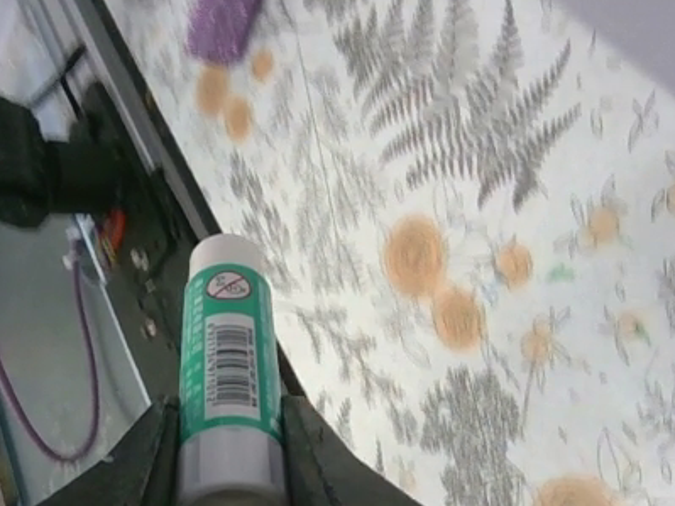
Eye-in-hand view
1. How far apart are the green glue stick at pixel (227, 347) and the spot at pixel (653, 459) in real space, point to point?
Approximately 22.7 cm.
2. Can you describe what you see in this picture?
I see a green and white tube with a barcode between dark gripper fingers, above a pale surface patterned with grey ferns and leaves and orange round shapes, with dark equipment and a cord off to the left.
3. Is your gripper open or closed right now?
Closed around a tube
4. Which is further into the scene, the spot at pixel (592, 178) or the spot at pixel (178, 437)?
The spot at pixel (592, 178).
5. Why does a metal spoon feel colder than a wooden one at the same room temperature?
Metal conducts heat away from your hand faster than wood does.
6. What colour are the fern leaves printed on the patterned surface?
The fern leaves are grey.
